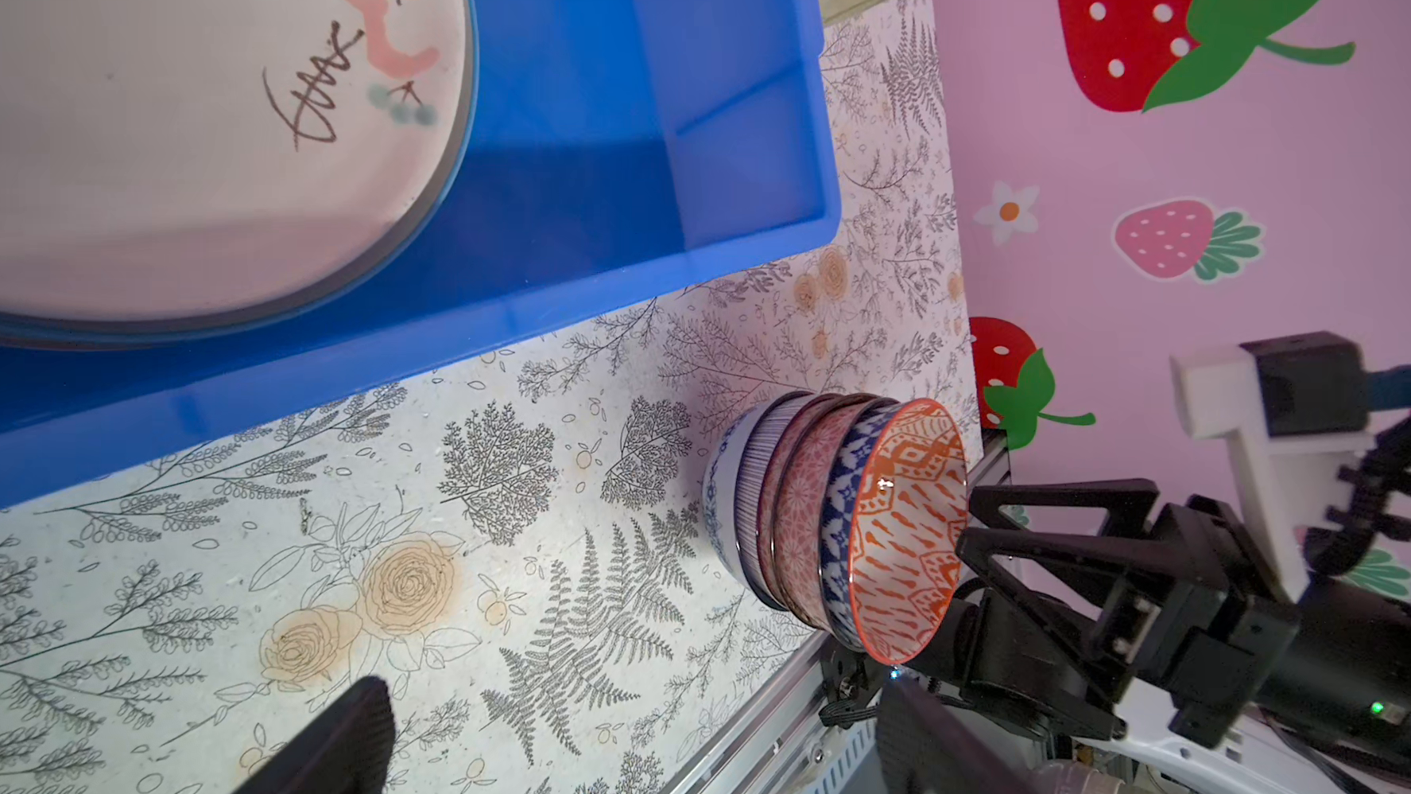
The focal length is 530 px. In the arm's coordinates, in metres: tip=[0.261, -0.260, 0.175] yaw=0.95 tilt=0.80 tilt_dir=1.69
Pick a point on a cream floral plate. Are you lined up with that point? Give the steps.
Cream floral plate: at (186, 86)
Where the gripper would land if it went straight down: (393, 541)
Error right in the image: about -0.069 m
Error up in the image: about 0.140 m
Image right, in the arm's axes = (cos(yaw), sin(yaw)) = (cos(0.95), sin(0.95)) = (0.582, 0.813)
Image up, in the arm's axes = (-sin(yaw), cos(yaw)) = (-0.813, 0.582)
Move = error right * image right + error up * image up = -0.069 * (0.582, 0.813) + 0.140 * (-0.813, 0.582) = (-0.154, 0.025) m
New position = tip + move = (0.261, -0.260) + (-0.154, 0.025) = (0.107, -0.235) m
Distance to move = sqrt((-0.154)^2 + 0.025^2) = 0.156 m
Lined up (within 0.02 m)? 0.156 >= 0.02, so no
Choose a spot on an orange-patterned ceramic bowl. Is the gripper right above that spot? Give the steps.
Orange-patterned ceramic bowl: at (912, 497)
Where the gripper would land if it went straight down: (393, 541)
Error right in the image: about 0.249 m
Error up in the image: about 0.007 m
Image right, in the arm's axes = (cos(yaw), sin(yaw)) = (cos(0.95), sin(0.95)) = (0.582, 0.813)
Image up, in the arm's axes = (-sin(yaw), cos(yaw)) = (-0.813, 0.582)
Move = error right * image right + error up * image up = 0.249 * (0.582, 0.813) + 0.007 * (-0.813, 0.582) = (0.139, 0.207) m
New position = tip + move = (0.261, -0.260) + (0.139, 0.207) = (0.400, -0.053) m
Distance to move = sqrt(0.139^2 + 0.207^2) = 0.249 m
Lined up (within 0.02 m)? 0.249 >= 0.02, so no
